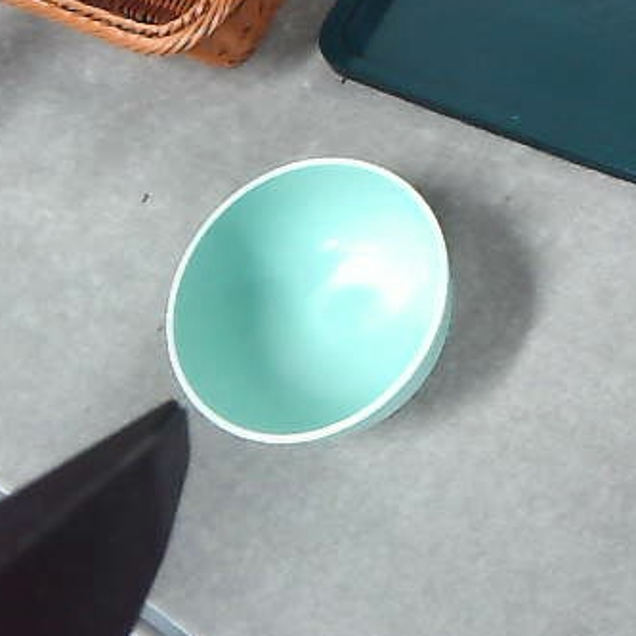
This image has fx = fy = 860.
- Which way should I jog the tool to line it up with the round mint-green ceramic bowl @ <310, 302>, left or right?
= left
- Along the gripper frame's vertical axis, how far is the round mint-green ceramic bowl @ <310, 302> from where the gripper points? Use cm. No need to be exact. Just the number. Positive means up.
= -11
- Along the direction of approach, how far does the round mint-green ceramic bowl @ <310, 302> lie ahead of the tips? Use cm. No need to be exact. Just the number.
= 25
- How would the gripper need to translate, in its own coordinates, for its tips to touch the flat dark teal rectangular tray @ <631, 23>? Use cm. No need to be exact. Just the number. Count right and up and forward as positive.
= (9, 1, 32)
